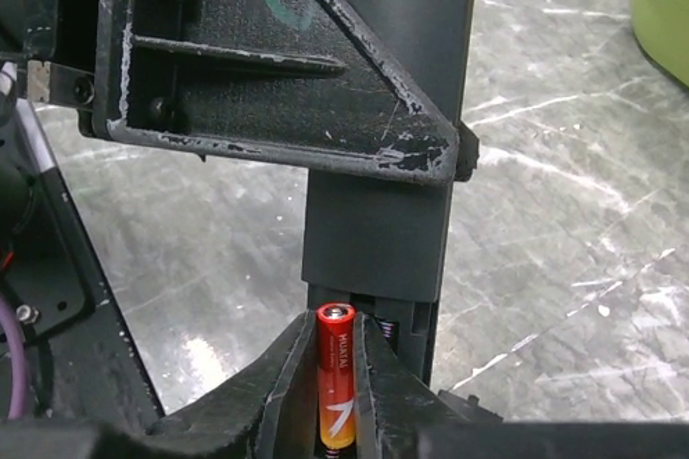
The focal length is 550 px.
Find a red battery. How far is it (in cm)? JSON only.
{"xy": [333, 409], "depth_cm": 14.7}
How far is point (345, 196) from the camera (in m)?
0.142
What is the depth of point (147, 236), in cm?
36.4
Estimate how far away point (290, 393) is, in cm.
10.2
